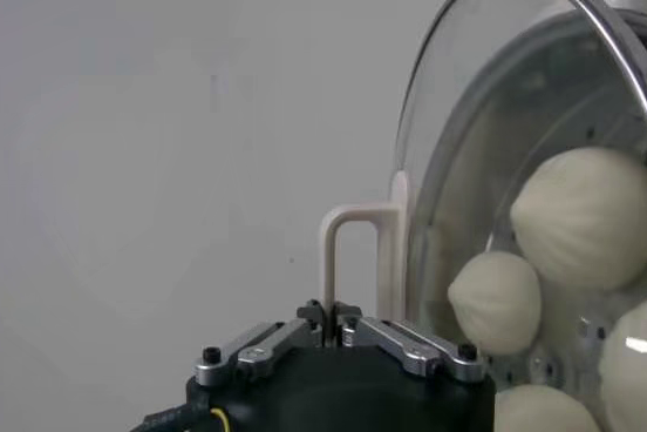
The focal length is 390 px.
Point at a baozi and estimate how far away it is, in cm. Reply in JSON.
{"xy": [586, 216], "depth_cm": 19.4}
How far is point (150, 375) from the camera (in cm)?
54.1
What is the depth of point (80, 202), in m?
0.52
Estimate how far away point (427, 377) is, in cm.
12.6
